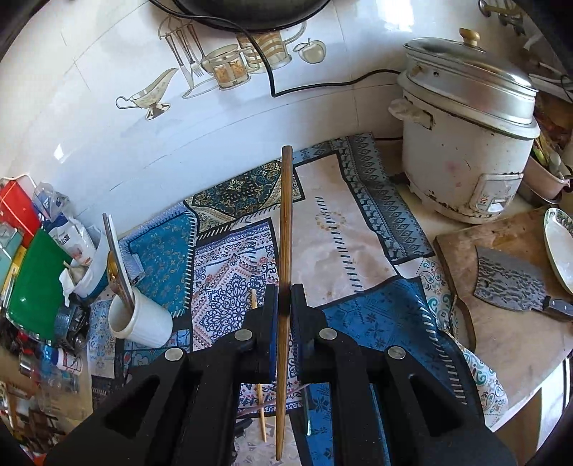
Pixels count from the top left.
Which has the larger distance to the camera, pixel x=95, y=250 or pixel x=294, y=404? Tell me briefly.
=> Probably pixel x=95, y=250.
what depth is pixel x=304, y=349 at
Report lengths in cm. Tell me briefly.
=> 7.2 cm, roughly.
Which of pixel x=411, y=338 and pixel x=150, y=96 is the camera farther from? Answer in a sentence.
=> I'd go with pixel x=150, y=96.
What's the z-distance of pixel x=209, y=259 from the camera? Report lengths in cm. Answer in a sentence.
=> I'd say 40.7 cm.
What is the distance between the camera and pixel x=220, y=197? Report lengths in cm. Answer in a sentence.
=> It's roughly 45.6 cm from the lens.
If I drew a straight line from pixel x=411, y=338 to pixel x=95, y=250, how long would it be? Report lengths in cm. Tell me briefly.
=> 64.2 cm
